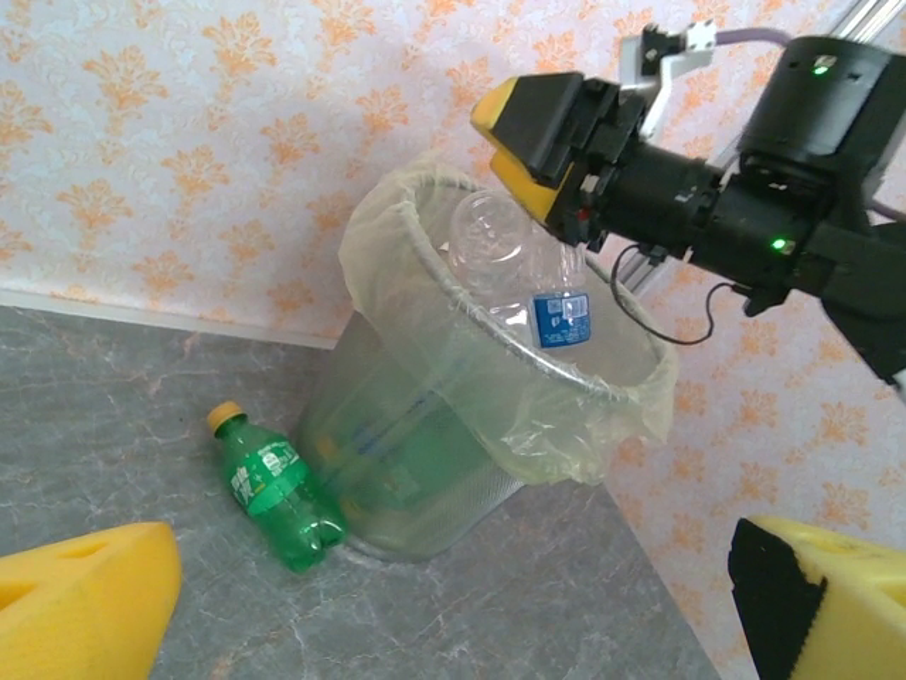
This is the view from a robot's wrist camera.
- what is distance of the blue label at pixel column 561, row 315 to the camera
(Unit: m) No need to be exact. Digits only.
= 0.52
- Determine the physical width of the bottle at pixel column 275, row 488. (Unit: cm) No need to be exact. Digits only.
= 6
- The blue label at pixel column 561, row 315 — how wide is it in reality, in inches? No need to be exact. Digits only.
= 2
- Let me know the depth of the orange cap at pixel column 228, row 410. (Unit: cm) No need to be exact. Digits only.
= 50
